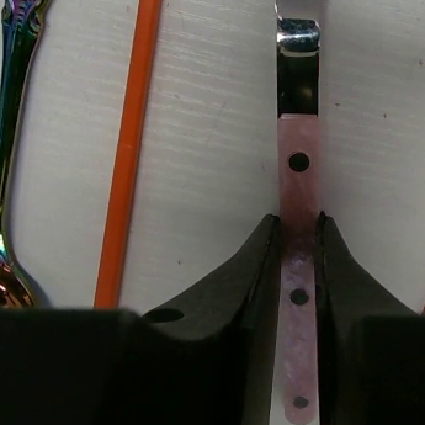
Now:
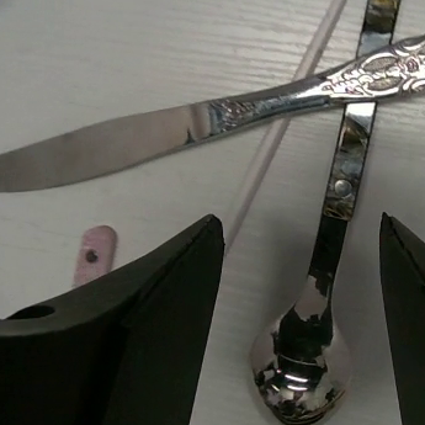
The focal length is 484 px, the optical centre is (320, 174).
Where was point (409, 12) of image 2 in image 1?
out of view
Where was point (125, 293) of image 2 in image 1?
on the gripper
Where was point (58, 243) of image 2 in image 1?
out of view
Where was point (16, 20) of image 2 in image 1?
out of view
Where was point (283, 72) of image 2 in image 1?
out of view
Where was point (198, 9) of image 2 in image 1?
out of view
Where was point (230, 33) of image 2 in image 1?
out of view
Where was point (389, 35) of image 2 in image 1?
out of view
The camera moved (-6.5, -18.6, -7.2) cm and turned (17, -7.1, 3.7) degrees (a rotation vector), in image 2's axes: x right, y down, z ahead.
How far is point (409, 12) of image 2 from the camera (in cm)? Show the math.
In image 1: out of view, so can't triangulate
Depth by eye: about 18.5 cm
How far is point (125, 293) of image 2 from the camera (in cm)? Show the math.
In image 1: it moves with the camera, so can't triangulate
Depth by eye: about 8.6 cm
